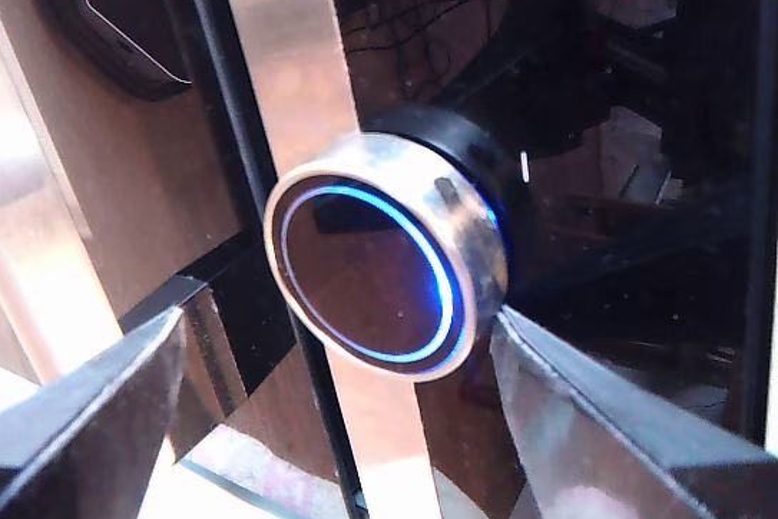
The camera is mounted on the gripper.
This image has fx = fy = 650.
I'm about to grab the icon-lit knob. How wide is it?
Around 1.9 in across.
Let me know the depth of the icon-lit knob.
Approximately 4.7 in.
